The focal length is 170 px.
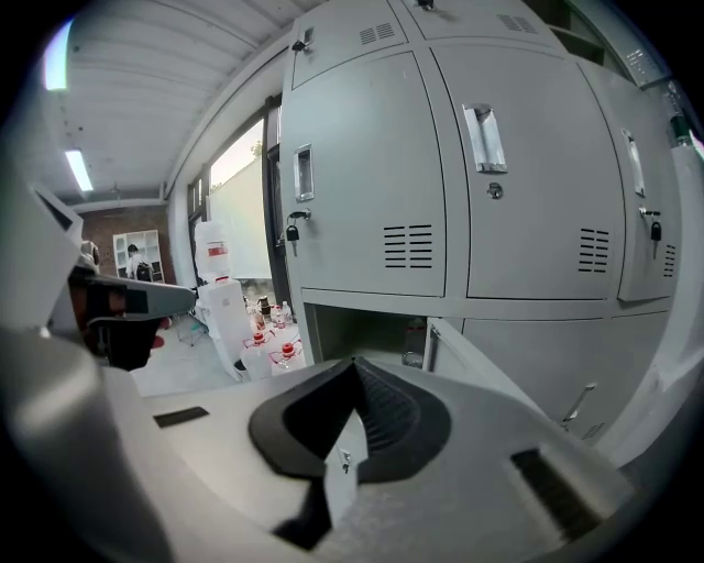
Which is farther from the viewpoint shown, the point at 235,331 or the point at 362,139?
the point at 235,331

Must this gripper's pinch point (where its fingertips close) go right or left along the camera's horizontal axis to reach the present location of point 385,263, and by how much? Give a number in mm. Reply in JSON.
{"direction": "right", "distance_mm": 54}

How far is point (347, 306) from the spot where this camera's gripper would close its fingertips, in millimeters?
183

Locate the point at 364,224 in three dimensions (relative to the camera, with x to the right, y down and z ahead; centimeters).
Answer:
(1.6, -8.0, 24.3)

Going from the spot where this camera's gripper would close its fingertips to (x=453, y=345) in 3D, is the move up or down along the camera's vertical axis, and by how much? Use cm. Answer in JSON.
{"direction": "down", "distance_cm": 2.5}

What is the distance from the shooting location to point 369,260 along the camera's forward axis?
0.253 m

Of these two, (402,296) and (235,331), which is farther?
(235,331)

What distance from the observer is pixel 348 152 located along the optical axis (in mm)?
226

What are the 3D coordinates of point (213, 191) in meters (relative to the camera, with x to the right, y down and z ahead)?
(-1.920, -1.178, 1.717)

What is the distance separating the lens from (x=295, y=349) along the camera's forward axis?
892mm

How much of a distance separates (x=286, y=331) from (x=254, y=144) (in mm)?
1777

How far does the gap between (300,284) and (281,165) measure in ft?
0.822

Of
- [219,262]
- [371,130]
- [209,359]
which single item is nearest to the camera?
[371,130]

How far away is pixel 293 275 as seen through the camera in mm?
330

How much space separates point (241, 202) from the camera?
4.729 feet

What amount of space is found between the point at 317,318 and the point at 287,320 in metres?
1.093

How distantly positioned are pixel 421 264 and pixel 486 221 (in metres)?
0.103

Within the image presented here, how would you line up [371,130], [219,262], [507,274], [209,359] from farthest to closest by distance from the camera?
1. [209,359]
2. [219,262]
3. [371,130]
4. [507,274]

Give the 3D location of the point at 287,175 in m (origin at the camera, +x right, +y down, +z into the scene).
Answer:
(-0.131, -0.202, 0.283)

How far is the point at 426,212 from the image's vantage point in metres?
0.203

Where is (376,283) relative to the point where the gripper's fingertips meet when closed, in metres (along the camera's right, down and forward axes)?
(0.042, -0.045, 0.150)

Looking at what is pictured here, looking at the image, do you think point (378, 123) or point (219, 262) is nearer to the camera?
point (378, 123)

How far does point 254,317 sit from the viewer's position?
1.333m

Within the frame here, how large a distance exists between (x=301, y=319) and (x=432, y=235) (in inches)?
11.89

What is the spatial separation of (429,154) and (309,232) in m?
0.227

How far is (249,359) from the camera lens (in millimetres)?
885

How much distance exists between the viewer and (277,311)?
1.283 meters
